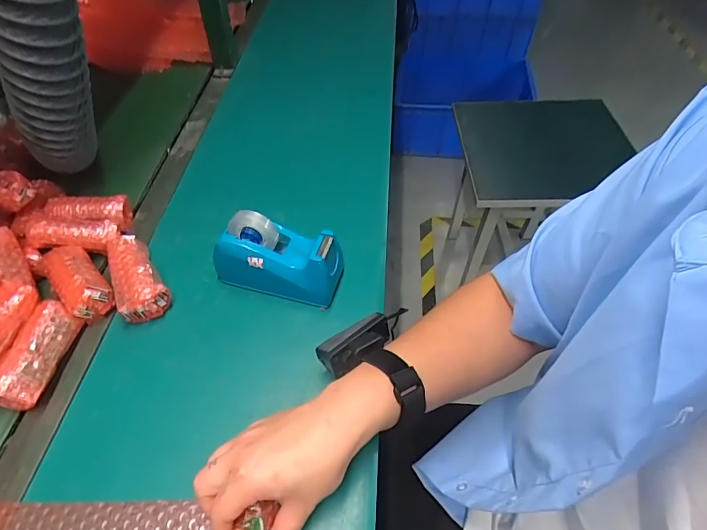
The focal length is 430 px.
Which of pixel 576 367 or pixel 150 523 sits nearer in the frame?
pixel 576 367

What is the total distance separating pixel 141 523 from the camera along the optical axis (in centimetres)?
33.5

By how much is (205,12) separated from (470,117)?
2.356 ft

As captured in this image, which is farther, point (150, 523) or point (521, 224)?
point (521, 224)

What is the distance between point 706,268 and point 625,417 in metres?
0.103

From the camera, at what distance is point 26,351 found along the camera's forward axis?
1.255ft

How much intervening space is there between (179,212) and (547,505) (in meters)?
0.502

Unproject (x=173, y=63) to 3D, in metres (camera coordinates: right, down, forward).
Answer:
(-0.319, -0.356, 0.730)

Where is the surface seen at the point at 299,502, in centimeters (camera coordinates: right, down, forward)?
(-4.1, 17.3, 31.0)

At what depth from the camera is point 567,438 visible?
310 millimetres

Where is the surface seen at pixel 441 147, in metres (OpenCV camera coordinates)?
(0.336, -0.454, 1.691)

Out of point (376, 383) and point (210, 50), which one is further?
point (210, 50)

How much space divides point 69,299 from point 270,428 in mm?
267

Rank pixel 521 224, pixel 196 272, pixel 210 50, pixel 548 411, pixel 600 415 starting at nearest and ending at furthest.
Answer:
pixel 600 415 → pixel 548 411 → pixel 196 272 → pixel 210 50 → pixel 521 224

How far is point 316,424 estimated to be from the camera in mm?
322

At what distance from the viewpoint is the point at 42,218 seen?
0.467 metres

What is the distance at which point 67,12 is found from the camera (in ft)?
1.167

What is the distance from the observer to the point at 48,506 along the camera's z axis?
0.338m

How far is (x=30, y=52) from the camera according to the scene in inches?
14.10

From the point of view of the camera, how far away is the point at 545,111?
3.891ft

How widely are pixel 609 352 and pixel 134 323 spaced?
0.429m

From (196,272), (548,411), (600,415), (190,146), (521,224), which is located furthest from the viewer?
(521,224)

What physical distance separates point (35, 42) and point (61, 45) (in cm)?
2.0
